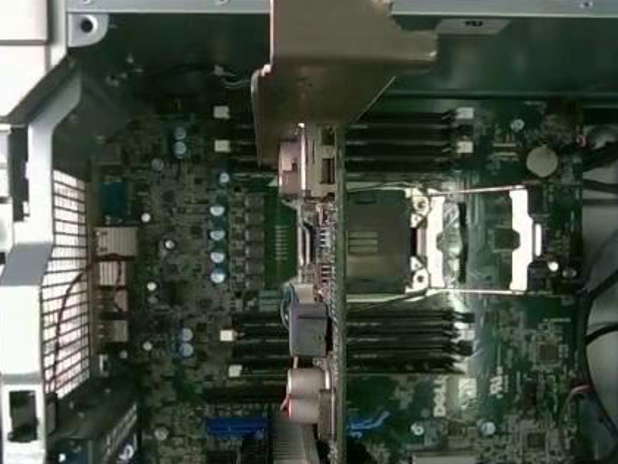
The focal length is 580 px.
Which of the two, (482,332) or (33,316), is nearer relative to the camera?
(33,316)

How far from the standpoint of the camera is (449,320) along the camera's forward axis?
0.37 meters

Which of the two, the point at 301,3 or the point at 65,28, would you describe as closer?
the point at 301,3

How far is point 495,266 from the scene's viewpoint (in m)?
0.38

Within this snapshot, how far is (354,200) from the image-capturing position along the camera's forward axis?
0.37 metres

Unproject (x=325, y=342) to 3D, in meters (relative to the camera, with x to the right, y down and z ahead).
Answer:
(0.004, 0.025, 0.128)

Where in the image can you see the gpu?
(313, 291)

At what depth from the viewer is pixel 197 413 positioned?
1.169 ft

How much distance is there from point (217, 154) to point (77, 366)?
0.494 ft

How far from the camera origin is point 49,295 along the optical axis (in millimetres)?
247

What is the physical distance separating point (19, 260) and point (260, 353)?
176 mm

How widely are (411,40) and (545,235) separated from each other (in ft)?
1.05

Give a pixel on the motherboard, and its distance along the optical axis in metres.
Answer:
(190, 245), 0.360 metres

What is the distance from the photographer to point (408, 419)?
0.37 m

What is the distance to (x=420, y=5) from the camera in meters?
0.22

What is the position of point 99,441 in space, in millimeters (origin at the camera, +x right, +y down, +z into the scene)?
(-98, 97, 256)

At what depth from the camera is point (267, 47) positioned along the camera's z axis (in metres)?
0.28

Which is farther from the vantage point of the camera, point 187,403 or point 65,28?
point 187,403

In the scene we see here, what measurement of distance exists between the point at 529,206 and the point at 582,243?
75 millimetres
